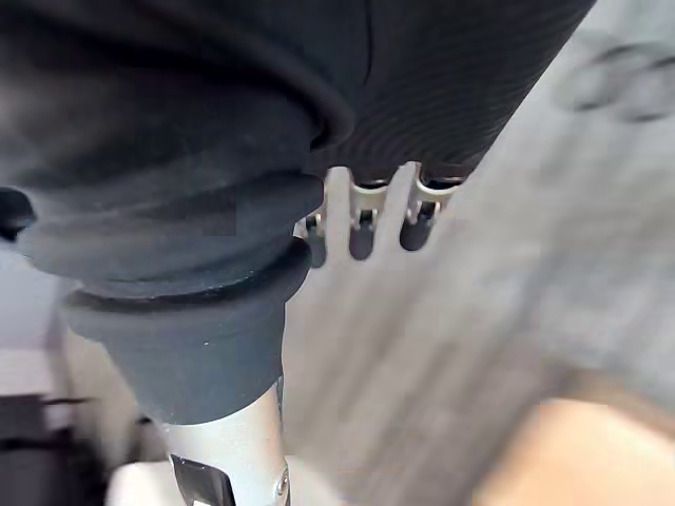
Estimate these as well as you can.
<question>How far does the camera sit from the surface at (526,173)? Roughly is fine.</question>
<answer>approximately 50 centimeters</answer>
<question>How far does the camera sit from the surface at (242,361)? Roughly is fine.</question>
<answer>approximately 8 centimeters</answer>
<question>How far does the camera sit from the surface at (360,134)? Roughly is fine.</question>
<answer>approximately 9 centimeters</answer>
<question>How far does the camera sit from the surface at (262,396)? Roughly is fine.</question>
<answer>approximately 9 centimeters</answer>
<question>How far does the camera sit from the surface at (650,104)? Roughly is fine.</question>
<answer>approximately 42 centimeters</answer>
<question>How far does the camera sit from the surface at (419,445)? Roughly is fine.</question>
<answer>approximately 55 centimeters</answer>
